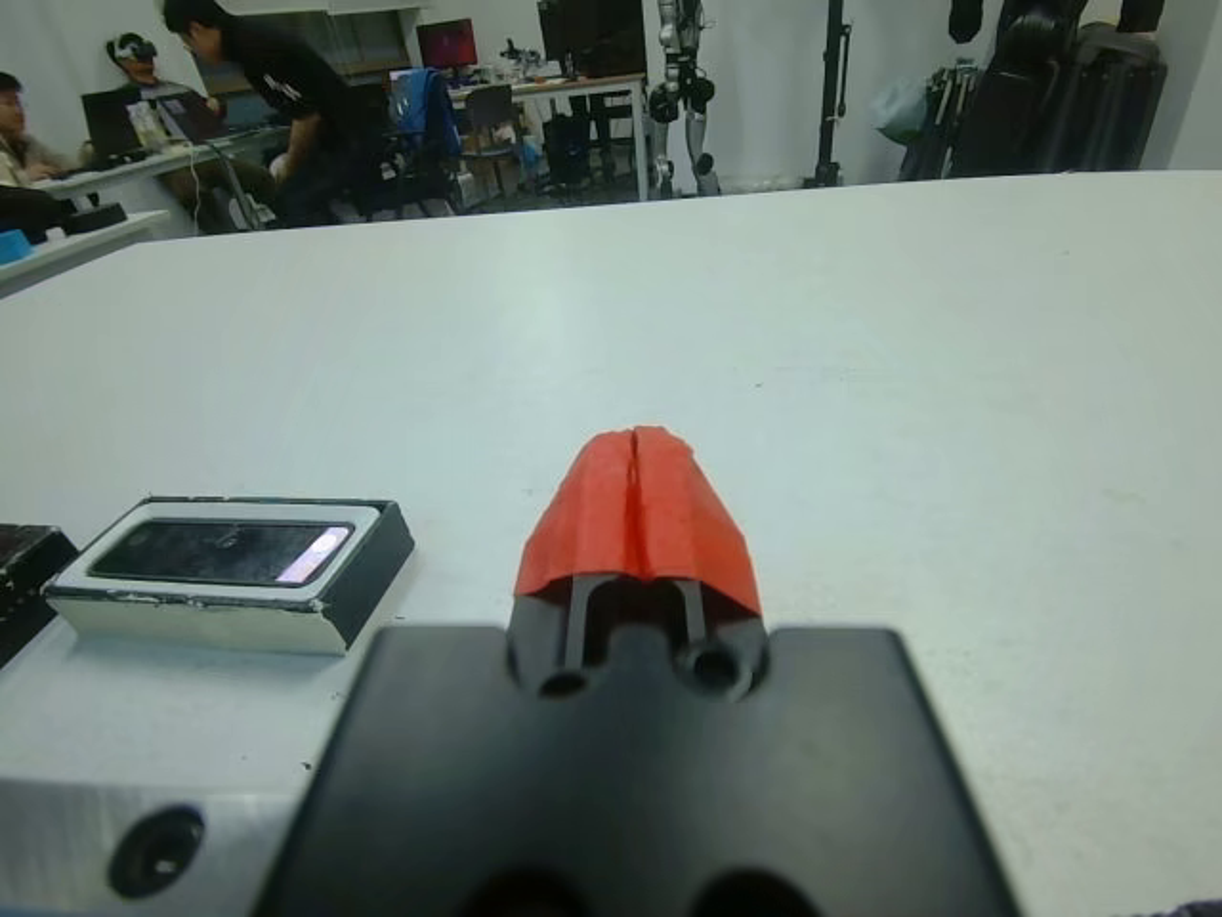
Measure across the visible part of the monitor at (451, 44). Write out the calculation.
Physical span ≈ 32.1 cm
Edge pixels: (421, 49), (474, 41)
Span in pixels = √((474 - 421)² + (49 - 41)²) = 54 px
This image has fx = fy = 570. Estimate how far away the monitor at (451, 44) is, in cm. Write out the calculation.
Distance from the camera = focal length × physical span / span in pixels = 570 × 32.1 / 54 = 338.8 cm
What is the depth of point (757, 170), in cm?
311.3
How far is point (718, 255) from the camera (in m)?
0.49
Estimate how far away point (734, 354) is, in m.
0.32
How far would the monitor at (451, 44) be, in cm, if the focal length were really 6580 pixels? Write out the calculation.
Distance from the camera = focal length × physical span / span in pixels = 6580 × 32.1 / 54 = 3911.4 cm
